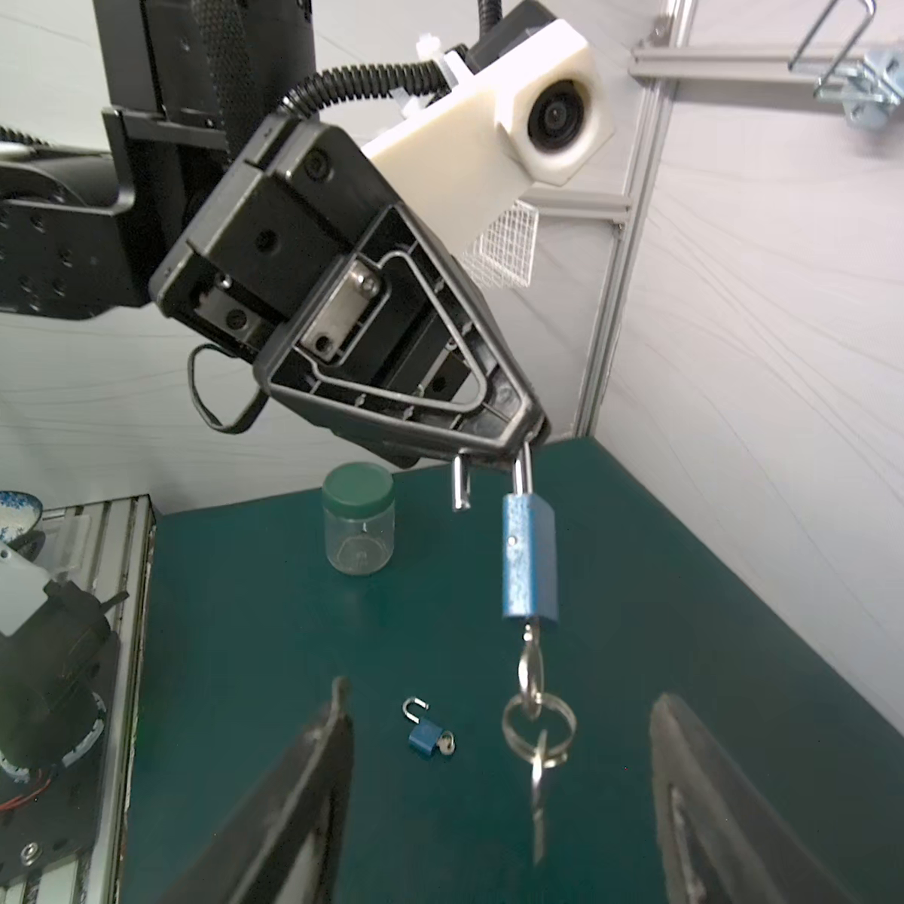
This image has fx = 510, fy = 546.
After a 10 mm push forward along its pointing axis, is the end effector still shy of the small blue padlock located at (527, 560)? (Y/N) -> Y.
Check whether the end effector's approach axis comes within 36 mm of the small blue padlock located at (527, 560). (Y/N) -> Y.
